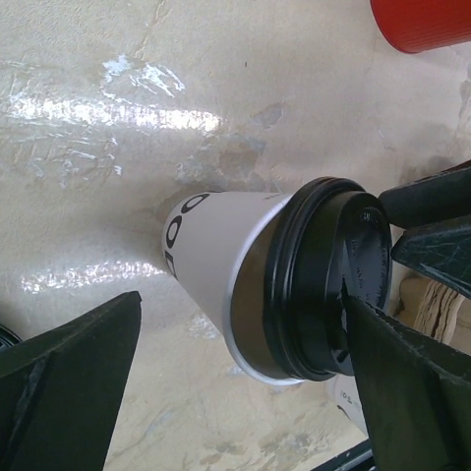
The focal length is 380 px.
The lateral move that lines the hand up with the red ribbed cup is 4.9 inches to the right.
